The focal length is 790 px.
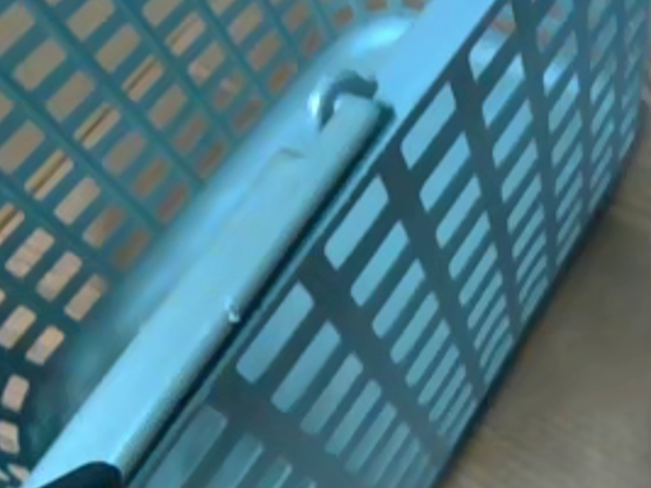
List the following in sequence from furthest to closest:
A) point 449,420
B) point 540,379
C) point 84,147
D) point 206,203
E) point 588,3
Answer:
point 206,203 > point 84,147 > point 540,379 > point 449,420 > point 588,3

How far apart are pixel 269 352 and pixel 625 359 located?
26.2cm

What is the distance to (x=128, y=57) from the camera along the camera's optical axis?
0.458 meters

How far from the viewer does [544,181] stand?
0.317 m

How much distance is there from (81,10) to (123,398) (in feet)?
1.058

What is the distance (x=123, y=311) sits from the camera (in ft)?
1.647

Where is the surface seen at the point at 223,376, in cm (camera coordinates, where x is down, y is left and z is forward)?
(3.1, 2.3, 19.4)

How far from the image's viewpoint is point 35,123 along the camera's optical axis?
0.432 meters

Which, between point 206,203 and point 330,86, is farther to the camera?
point 206,203

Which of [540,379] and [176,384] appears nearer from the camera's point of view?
[176,384]

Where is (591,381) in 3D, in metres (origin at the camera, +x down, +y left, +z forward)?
(0.073, -0.139, 0.401)

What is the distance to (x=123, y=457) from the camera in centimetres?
15.1

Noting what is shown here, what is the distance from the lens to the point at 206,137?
1.698 ft

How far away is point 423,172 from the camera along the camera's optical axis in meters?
0.231

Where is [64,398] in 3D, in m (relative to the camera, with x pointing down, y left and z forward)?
(0.086, 0.141, 0.482)

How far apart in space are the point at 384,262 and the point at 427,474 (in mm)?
158

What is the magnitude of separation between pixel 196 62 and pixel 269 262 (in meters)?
0.352

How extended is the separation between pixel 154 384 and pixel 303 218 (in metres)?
0.042

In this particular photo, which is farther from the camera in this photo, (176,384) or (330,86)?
(330,86)

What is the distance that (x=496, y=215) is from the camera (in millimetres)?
286

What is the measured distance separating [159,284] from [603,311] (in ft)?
0.864

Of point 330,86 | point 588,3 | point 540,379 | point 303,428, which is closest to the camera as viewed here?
point 330,86

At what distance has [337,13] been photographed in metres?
0.549
